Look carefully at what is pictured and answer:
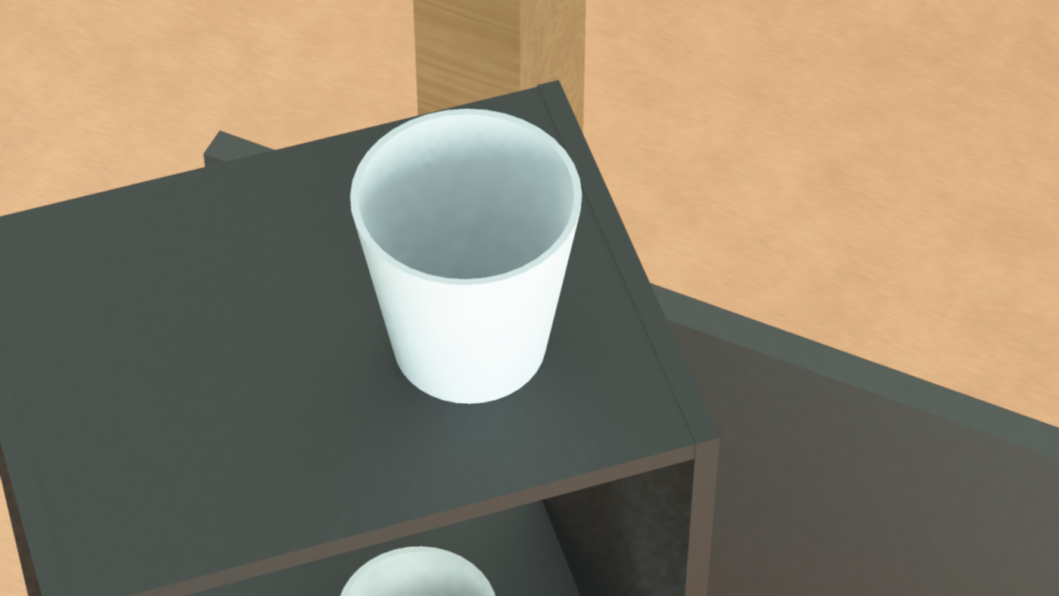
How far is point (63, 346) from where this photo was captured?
128.6 centimetres

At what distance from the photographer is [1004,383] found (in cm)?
297.4

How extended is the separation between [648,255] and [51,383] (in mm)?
1828

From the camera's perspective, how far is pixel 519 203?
1.26 metres

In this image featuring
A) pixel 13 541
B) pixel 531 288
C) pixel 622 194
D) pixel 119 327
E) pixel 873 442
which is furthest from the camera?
pixel 622 194

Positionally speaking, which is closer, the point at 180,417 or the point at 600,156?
the point at 180,417

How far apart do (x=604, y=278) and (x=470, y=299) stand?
0.13m

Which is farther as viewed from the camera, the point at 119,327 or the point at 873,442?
the point at 873,442

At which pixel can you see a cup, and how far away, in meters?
(467,227), 1.282 meters

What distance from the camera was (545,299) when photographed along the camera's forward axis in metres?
1.22

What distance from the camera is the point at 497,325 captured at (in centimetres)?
121.6

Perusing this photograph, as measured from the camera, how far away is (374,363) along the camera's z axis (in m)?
1.28

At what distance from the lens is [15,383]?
1275mm

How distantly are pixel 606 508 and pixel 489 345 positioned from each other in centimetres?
25.1

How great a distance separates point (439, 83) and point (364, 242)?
1.57m

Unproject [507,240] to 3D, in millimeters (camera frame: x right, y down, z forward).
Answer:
(-9, -24, 1281)

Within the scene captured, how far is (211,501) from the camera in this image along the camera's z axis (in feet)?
4.06

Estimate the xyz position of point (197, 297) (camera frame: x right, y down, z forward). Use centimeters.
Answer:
(-14.0, 0.0, 130.3)
